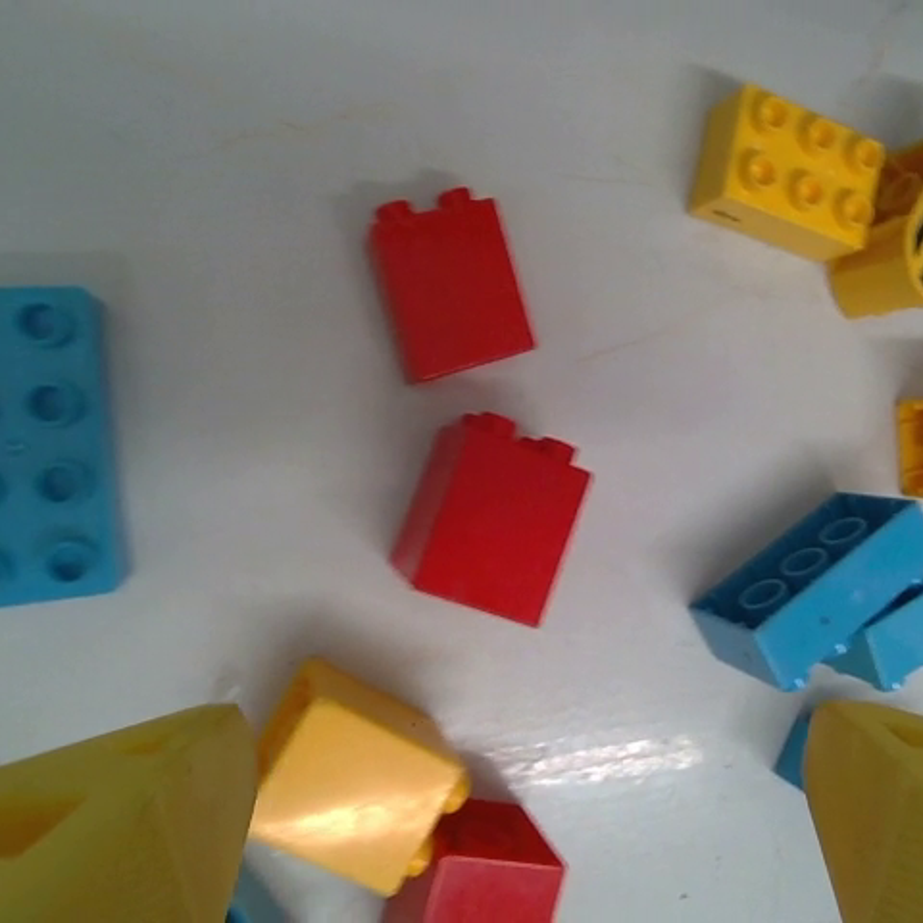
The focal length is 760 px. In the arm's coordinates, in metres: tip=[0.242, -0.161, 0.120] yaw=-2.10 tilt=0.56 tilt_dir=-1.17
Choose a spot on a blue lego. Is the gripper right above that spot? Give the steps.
Blue lego: at (8, 360)
Going straight down, the gripper lands at: (382, 597)
Error right in the picture ≈ -0.077 m
Error up in the picture ≈ 0.056 m
Picture right, in the arm's axes = (cos(yaw), sin(yaw)) = (cos(-2.10), sin(-2.10)) = (-0.505, -0.863)
Picture up, in the arm's axes = (-sin(yaw), cos(yaw)) = (0.863, -0.505)
Move = error right * picture right + error up * picture up = -0.077 * (-0.505, -0.863) + 0.056 * (0.863, -0.505) = (0.087, 0.038) m
Target = tip + move = (0.242, -0.161) + (0.087, 0.038) = (0.329, -0.123) m
Distance to move = sqrt(0.087^2 + 0.038^2) = 0.095 m
Lined up (within 0.02 m)? 0.095 >= 0.02, so no
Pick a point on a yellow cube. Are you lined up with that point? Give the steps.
Yellow cube: at (787, 177)
Going straight down, the gripper lands at: (382, 597)
Error right in the picture ≈ 0.107 m
Error up in the picture ≈ 0.110 m
Picture right, in the arm's axes = (cos(yaw), sin(yaw)) = (cos(-2.10), sin(-2.10)) = (-0.505, -0.863)
Picture up, in the arm's axes = (-sin(yaw), cos(yaw)) = (0.863, -0.505)
Move = error right * picture right + error up * picture up = 0.107 * (-0.505, -0.863) + 0.110 * (0.863, -0.505) = (0.041, -0.148) m
Target = tip + move = (0.242, -0.161) + (0.041, -0.148) = (0.283, -0.309) m
Distance to move = sqrt(0.041^2 + (-0.148)^2) = 0.154 m
Lined up (within 0.02 m)? 0.154 >= 0.02, so no
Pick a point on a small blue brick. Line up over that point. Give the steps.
Small blue brick: at (910, 635)
Going straight down, the gripper lands at: (382, 597)
Error right in the picture ≈ 0.140 m
Error up in the picture ≈ -0.015 m
Picture right, in the arm's axes = (cos(yaw), sin(yaw)) = (cos(-2.10), sin(-2.10)) = (-0.505, -0.863)
Picture up, in the arm's axes = (-sin(yaw), cos(yaw)) = (0.863, -0.505)
Move = error right * picture right + error up * picture up = 0.140 * (-0.505, -0.863) + (-0.015) * (0.863, -0.505) = (-0.084, -0.113) m
Target = tip + move = (0.242, -0.161) + (-0.084, -0.113) = (0.158, -0.274) m
Distance to move = sqrt((-0.084)^2 + (-0.113)^2) = 0.141 m
Lined up before the move (within 0.02 m)? 0.141 >= 0.02, so no
